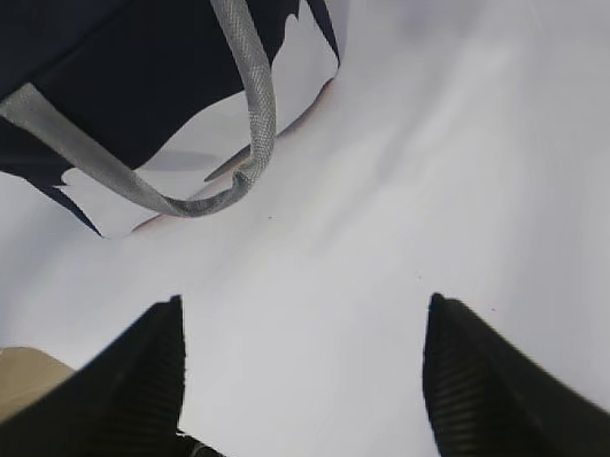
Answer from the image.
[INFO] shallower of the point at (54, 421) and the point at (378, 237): the point at (54, 421)
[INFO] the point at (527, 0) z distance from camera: 444 mm
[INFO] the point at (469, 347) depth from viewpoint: 95 mm
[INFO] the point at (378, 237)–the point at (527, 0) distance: 222 mm
